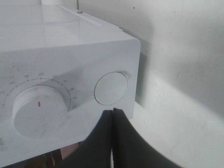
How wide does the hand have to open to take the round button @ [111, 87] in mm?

37 mm

